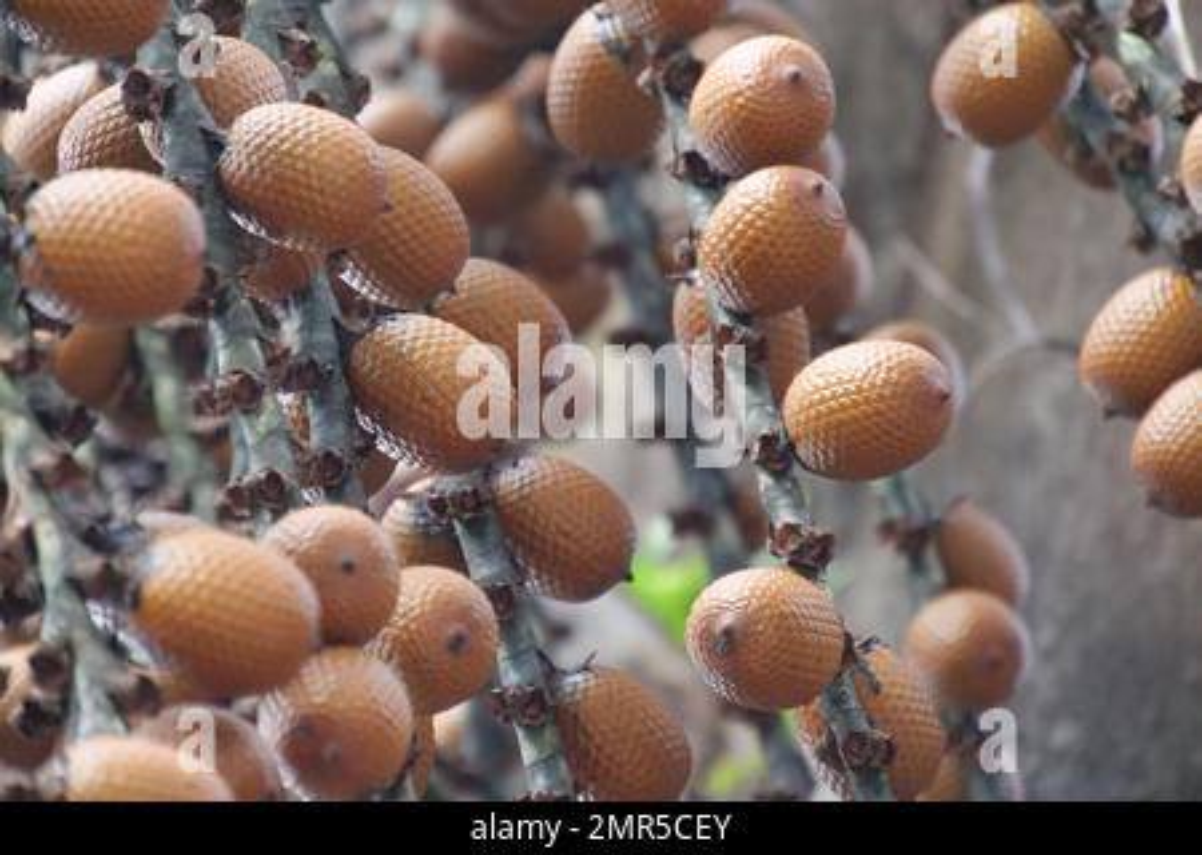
**Estimate the distance between the camera and the orange-brown fruit at (x=113, y=247).
(1) 961 mm
(2) 2773 mm
(3) 1633 mm**
(1)

**The buriti fruit at (x=225, y=610) — depth?
(1) 917 mm
(2) 1801 mm**
(1)

**Is distance camera to point (x=861, y=442) smaller than 2000 mm?
(1) Yes
(2) No**
(1)

**I'm checking: point (x=1181, y=340) further than 3000 mm from the camera?
(1) No
(2) Yes**
(1)

**Camera-to-point (x=1184, y=359) range?
(1) 2628 mm
(2) 1201 mm**
(2)

**I need the actual distance from point (x=1181, y=340) to the orange-brown fruit at (x=113, y=247), not the on-screen one.
(1) 200 mm
(2) 289 mm
(3) 418 mm**
(3)

